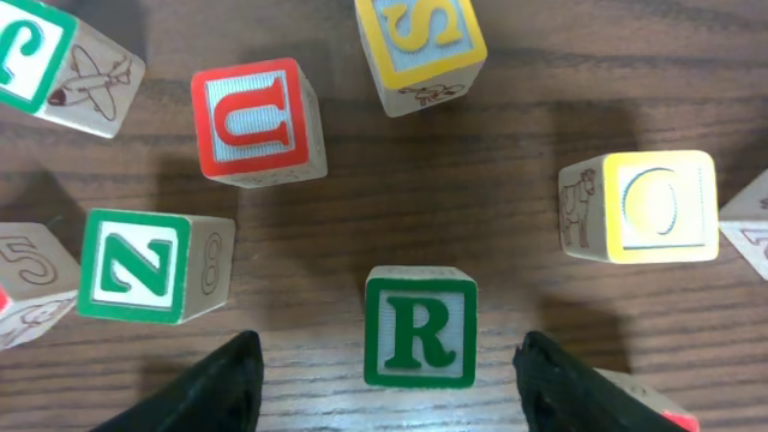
After rotating the image 180 degrees, does the cow-pictured cube at column 639, row 196 appear to the left of the green letter block at column 420, row 298?
(A) no (B) yes
Answer: B
Does nudging the cow-pictured cube at column 639, row 196 on its left side, as the camera sees it, move it closer or farther, relative to the green letter block at column 420, row 298?
(A) closer (B) farther
Answer: B
